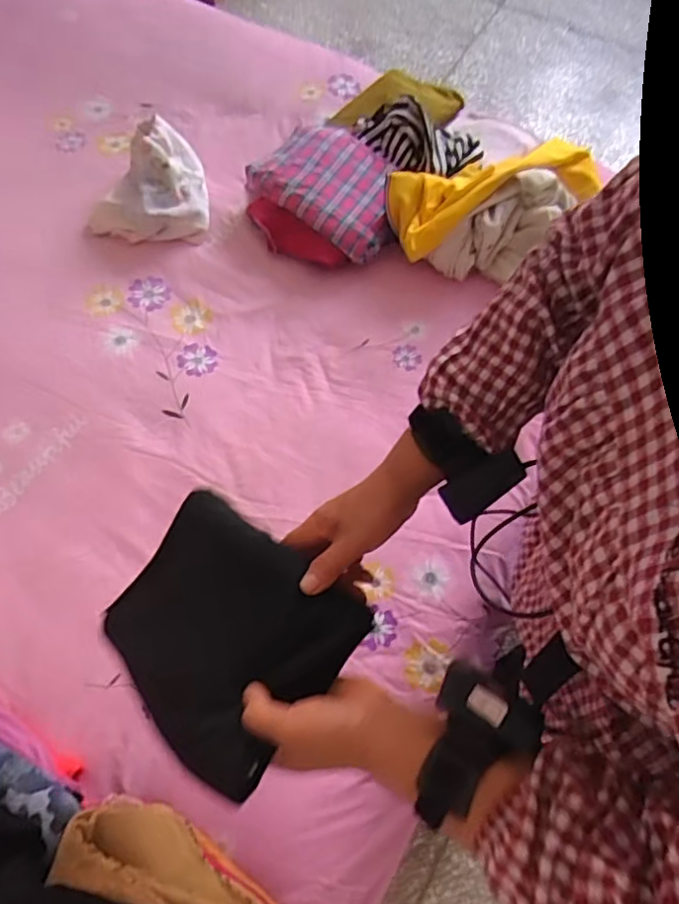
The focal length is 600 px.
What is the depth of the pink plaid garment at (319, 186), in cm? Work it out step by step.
Edge pixels: (250, 164), (385, 244)
Physical size ≈ 26.9 cm
Size in pixels = √((385 - 250)² + (244 - 164)²) = 157 px
Distance from the camera = focal length · physical size / size in pixels = 600 · 26.9 / 157 = 102.8 cm
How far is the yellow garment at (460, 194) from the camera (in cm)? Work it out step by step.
Edge pixels: (390, 224), (589, 150)
Physical size ≈ 34.9 cm
Size in pixels = √((589 - 390)² + (224 - 150)²) = 212 px
Distance from the camera = focal length · physical size / size in pixels = 600 · 34.9 / 212 = 98.8 cm
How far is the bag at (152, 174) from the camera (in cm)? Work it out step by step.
Edge pixels: (153, 113), (152, 242)
Physical size ≈ 22.1 cm
Size in pixels = √((153 - 152)² + (242 - 113)²) = 129 px
Distance from the camera = focal length · physical size / size in pixels = 600 · 22.1 / 129 = 102.8 cm
